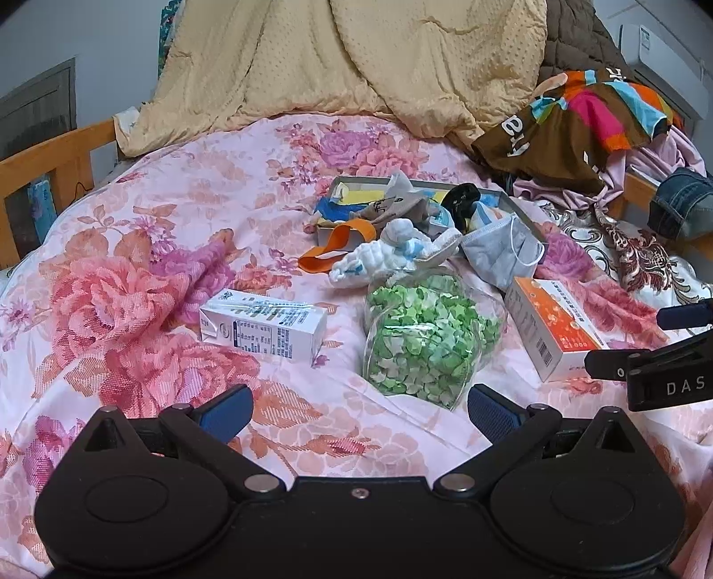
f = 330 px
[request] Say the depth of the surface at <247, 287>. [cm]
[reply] 36.1
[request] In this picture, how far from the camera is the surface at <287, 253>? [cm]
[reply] 44.2
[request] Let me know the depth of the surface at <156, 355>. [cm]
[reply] 24.5
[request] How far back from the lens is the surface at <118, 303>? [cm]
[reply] 23.6
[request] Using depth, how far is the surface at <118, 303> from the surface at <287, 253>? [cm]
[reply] 24.5
